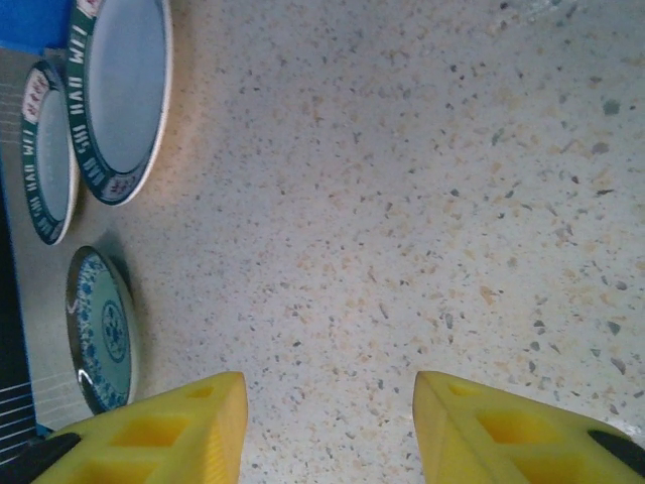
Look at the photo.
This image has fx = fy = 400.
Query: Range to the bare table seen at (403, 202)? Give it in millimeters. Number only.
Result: 143
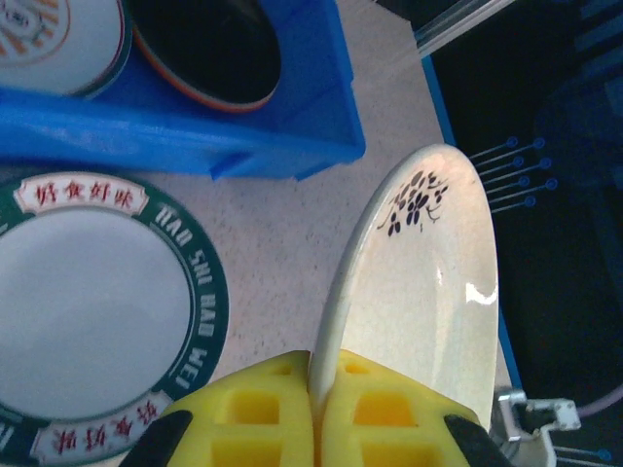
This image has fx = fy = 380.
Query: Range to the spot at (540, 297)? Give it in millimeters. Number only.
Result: 655
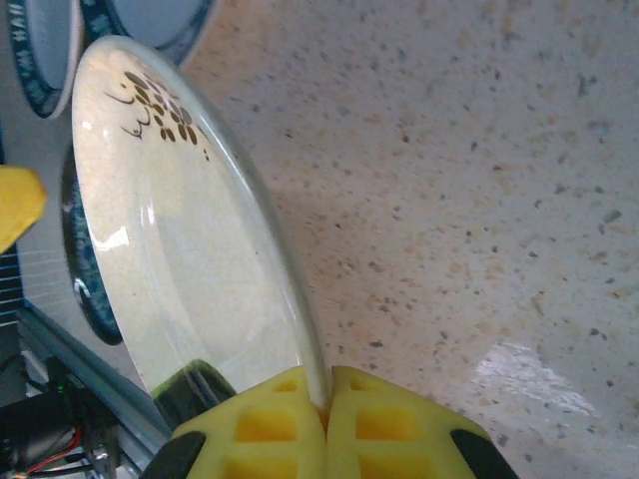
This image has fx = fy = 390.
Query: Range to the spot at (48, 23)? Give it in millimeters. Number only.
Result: 323
